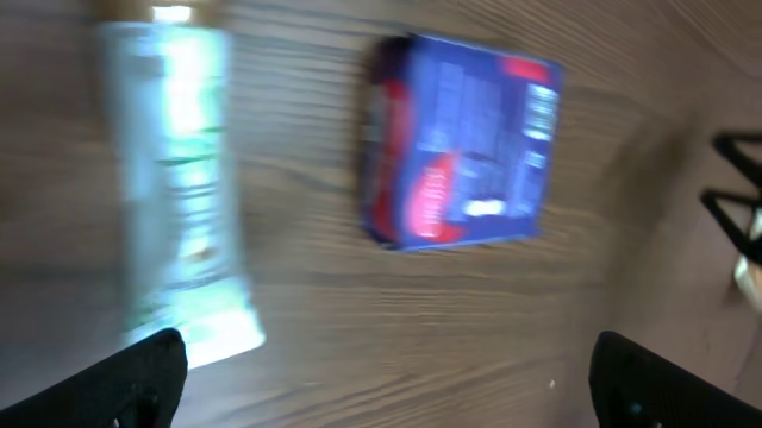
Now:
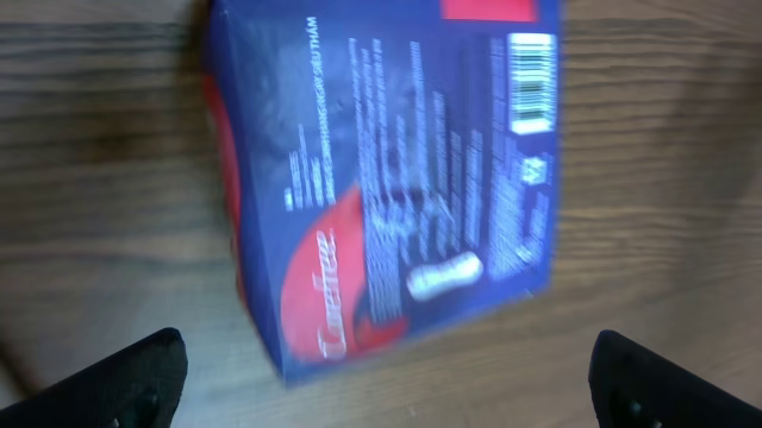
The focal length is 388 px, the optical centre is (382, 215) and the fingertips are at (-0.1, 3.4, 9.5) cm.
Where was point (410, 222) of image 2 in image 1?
[476, 173]
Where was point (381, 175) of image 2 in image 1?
[466, 144]
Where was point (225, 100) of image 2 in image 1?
[411, 93]
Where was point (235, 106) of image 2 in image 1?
[417, 97]
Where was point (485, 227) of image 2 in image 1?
[509, 186]
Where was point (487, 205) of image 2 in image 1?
[512, 174]
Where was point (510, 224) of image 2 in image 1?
[521, 188]
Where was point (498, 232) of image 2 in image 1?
[515, 191]
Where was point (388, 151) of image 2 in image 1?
[471, 133]
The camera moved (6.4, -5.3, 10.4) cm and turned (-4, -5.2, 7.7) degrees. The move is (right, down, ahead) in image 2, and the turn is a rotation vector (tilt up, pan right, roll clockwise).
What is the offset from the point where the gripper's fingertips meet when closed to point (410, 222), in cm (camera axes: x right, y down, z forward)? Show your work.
Same point in image 1: (476, 173)
Lens distortion: small
Without the rotation = (476, 173) rotated by (4, 5.2, -7.7) degrees = (507, 129)
Shift in x = 507 - 410 = 97 px
Pixels from centre = 507 - 382 = 125 px
Depth = (focal length * move right - pixels from centre * move ahead) / shift = (388 * 6.4 - 125 * 10.4) / 97 = (2483.2 - 1300) / 97 = 1183.2 / 97 = 12.2 cm
Right of the camera = (x - centre x) * depth / focal length = (410 - 382) * 12.2 / 388 = 0.9 cm
Down from the camera = (y - centre y) * depth / focal length = (222 - 215) * 12.2 / 388 = 0.2 cm
Offset = (right, down, depth) - fingertips = (0.9, 0.2, 12.2) - (-0.1, 3.4, 9.5) = (1.0, -3.2, 2.7) cm
Between the fingers? no
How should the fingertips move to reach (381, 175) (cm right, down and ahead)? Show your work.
Same point in image 1: (466, 144)
Lens distortion: small
Without the rotation = (466, 144) rotated by (4, 5.2, -7.7) degrees = (493, 100)
Shift in x = 493 - 381 = 112 px
Pixels from centre = 493 - 382 = 111 px
Depth = (focal length * move right - pixels from centre * move ahead) / shift = (388 * 6.4 - 111 * 10.4) / 112 = (2483.2 - 1154.4) / 112 = 1328.8 / 112 = 11.9 cm
Right of the camera = (x - centre x) * depth / focal length = (381 - 382) * 11.9 / 388 = 0.0 cm
Down from the camera = (y - centre y) * depth / focal length = (175 - 215) * 11.9 / 388 = -1.2 cm
Offset = (right, down, depth) - fingertips = (0.0, -1.2, 11.9) - (-0.1, 3.4, 9.5) = (0.1, -4.6, 2.4) cm
Between the fingers? no
